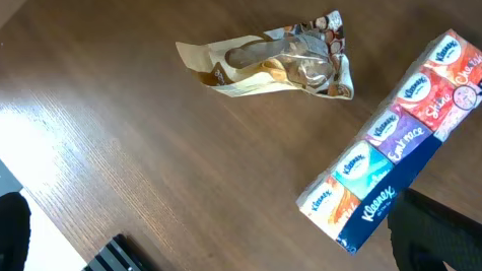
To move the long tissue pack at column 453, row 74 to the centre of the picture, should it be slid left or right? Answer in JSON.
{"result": "left"}
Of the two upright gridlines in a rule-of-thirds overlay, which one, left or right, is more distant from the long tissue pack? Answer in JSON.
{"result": "left"}
